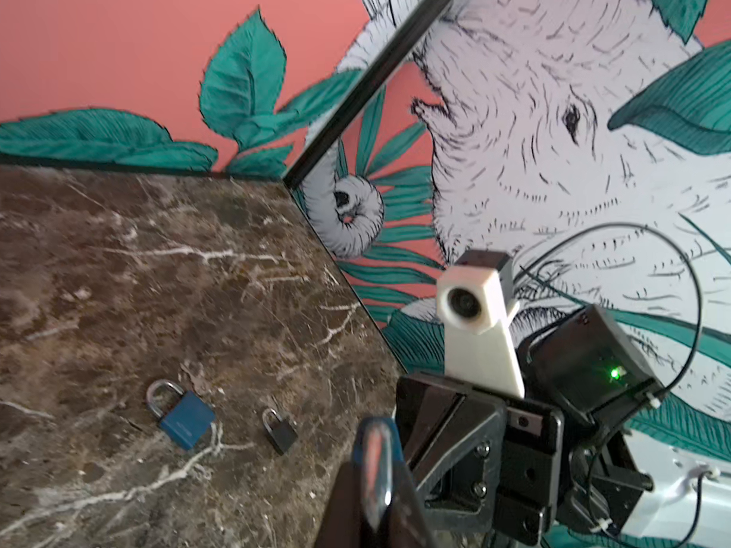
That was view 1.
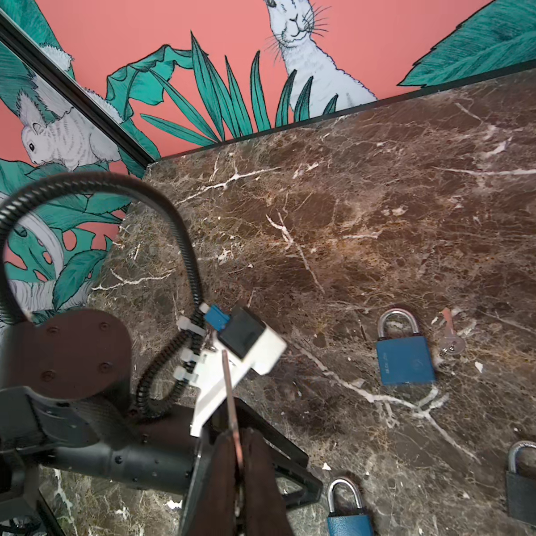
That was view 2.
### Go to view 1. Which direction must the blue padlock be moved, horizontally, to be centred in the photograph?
right

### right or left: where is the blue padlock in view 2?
right

